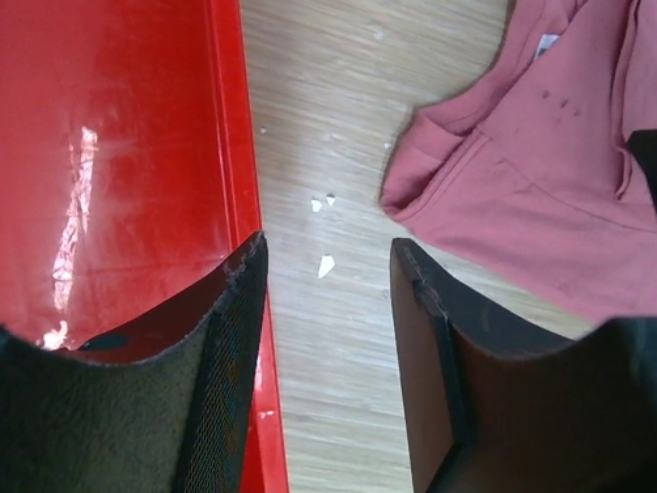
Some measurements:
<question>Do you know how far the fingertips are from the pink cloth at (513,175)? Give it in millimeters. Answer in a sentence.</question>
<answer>It measures 235mm.</answer>
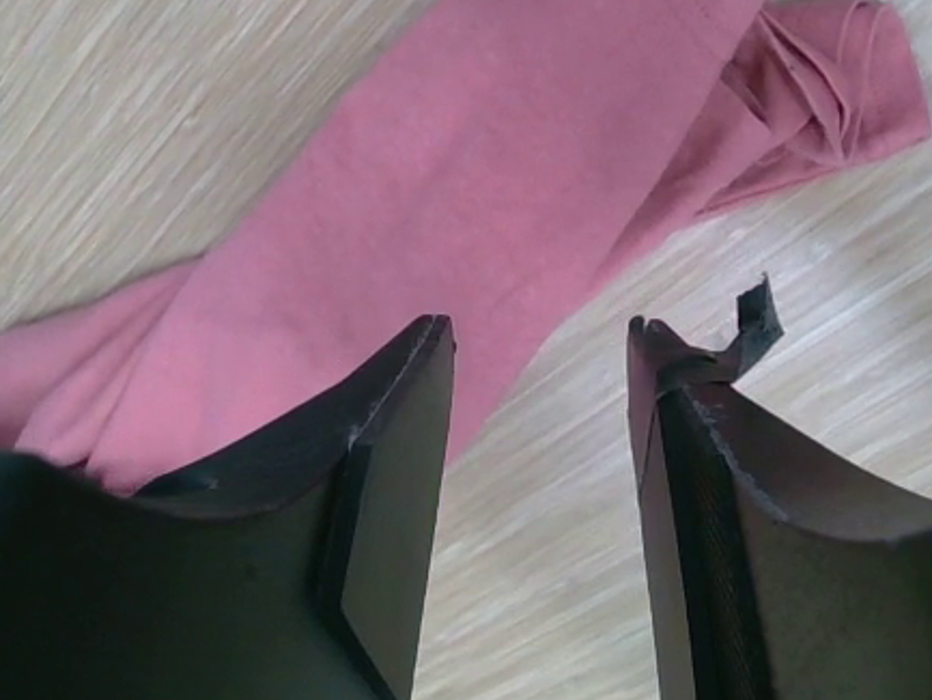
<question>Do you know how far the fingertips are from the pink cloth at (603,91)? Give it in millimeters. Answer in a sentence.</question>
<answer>It measures 102mm.</answer>
